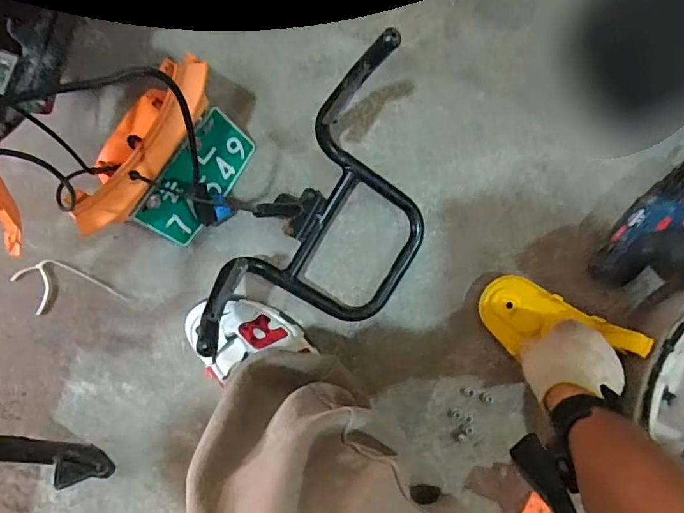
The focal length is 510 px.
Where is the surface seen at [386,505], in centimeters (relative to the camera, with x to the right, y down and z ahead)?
(1.7, 9.5, 19.4)

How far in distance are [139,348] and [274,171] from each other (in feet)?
0.93

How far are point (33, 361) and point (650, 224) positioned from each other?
0.77 meters

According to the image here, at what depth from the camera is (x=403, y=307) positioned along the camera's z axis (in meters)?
0.63

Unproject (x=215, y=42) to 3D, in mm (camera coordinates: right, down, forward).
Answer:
(-163, -278, 650)

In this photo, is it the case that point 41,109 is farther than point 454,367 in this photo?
No

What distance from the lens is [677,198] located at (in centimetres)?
61.4

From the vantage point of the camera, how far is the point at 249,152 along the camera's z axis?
0.64 meters

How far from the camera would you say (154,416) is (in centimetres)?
62.4

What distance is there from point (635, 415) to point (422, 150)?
1.254ft

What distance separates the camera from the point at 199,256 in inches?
25.26

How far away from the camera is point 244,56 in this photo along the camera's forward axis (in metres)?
0.66

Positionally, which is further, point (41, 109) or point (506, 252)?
point (506, 252)

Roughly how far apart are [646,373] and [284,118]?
20.10 inches

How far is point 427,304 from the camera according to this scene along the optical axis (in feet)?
2.08

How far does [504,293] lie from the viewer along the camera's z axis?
24.62 inches

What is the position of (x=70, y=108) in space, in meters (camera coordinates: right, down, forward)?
(-0.352, -0.192, 0.642)

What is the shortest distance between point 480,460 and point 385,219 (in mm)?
317

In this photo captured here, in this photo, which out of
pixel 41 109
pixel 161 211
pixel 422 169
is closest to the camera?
pixel 41 109

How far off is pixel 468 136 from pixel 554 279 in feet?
0.69

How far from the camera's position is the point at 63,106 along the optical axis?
0.64 metres

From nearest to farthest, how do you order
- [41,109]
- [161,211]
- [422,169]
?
[41,109], [161,211], [422,169]
